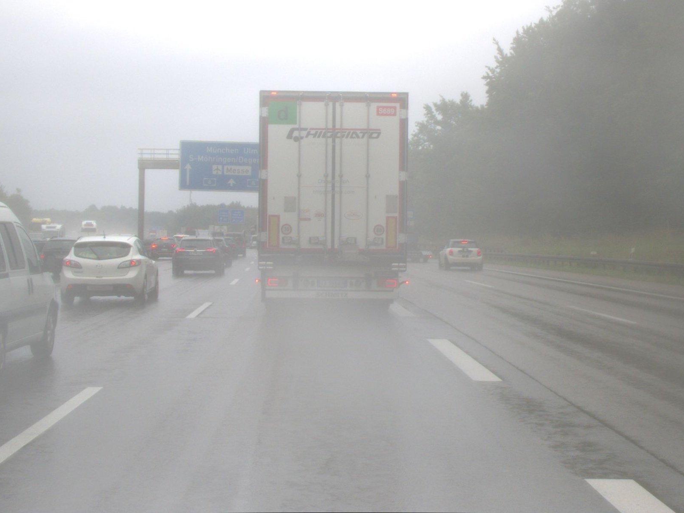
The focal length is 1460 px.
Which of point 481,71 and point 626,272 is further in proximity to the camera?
point 626,272

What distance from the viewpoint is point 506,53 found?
2509cm

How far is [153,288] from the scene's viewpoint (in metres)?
30.1

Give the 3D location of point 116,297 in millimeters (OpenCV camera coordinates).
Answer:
(-4602, 839, 29886)

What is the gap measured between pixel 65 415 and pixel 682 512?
5.84 metres

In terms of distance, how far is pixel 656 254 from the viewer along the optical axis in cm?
6640

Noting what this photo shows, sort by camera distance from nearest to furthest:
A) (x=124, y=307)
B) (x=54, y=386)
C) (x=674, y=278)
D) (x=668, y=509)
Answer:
(x=668, y=509)
(x=54, y=386)
(x=124, y=307)
(x=674, y=278)

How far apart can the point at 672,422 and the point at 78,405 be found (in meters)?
5.09

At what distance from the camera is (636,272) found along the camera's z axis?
6252 centimetres

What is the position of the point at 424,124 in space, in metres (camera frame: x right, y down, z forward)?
(1.42, -2.27, 25.28)

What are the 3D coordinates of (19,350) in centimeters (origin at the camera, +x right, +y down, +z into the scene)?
(-335, 97, 1522)

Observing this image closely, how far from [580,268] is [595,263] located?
0.99 meters

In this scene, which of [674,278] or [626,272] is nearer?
[674,278]

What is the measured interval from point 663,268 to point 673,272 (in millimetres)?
1727

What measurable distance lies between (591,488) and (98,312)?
874 inches

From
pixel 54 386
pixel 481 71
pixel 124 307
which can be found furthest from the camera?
pixel 124 307

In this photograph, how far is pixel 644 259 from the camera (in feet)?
207

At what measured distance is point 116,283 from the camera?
29.8 meters

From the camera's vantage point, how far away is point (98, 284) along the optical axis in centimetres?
2983

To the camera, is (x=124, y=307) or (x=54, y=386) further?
(x=124, y=307)

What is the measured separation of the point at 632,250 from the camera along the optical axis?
72.2 metres

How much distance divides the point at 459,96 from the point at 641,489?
55.3 ft

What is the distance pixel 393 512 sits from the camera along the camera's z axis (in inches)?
990
